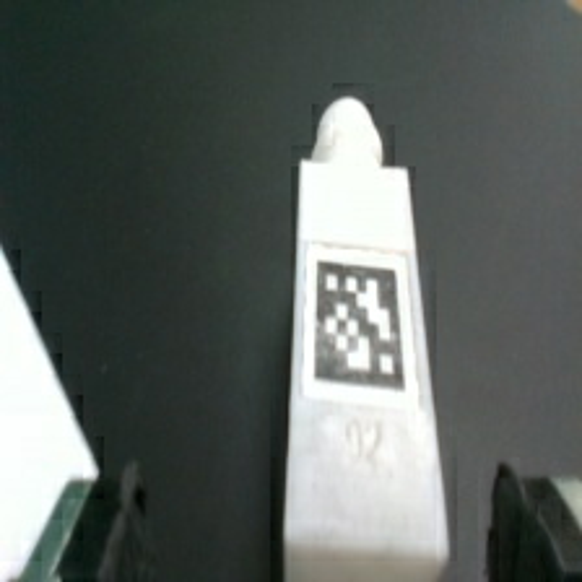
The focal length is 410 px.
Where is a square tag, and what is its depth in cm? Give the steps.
Position in the image: (357, 326)
Endpoints: (305, 323), (411, 323)
Apparent size = 411 − 305 = 106 px
Physical size ≈ 2.5 cm
Distance from the camera = focal length × physical size ÷ apparent size = 410 × 2.5 ÷ 106 = 9.7 cm
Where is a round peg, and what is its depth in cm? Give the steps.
Position in the image: (352, 123)
Endpoints: (317, 127), (377, 134)
Apparent size = √((377 − 317)² + (134 − 127)²) = 60 px
Physical size ≈ 1.9 cm
Distance from the camera = focal length × physical size ÷ apparent size = 410 × 1.9 ÷ 60 = 13.0 cm
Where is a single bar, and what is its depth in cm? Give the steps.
Position in the image: (352, 391)
Endpoints: (294, 340), (424, 340)
Apparent size = 424 − 294 = 130 px
Physical size ≈ 3.0 cm
Distance from the camera = focal length × physical size ÷ apparent size = 410 × 3.0 ÷ 130 = 9.5 cm
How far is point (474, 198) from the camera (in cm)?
15.5
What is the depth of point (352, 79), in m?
0.18
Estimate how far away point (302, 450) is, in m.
0.08
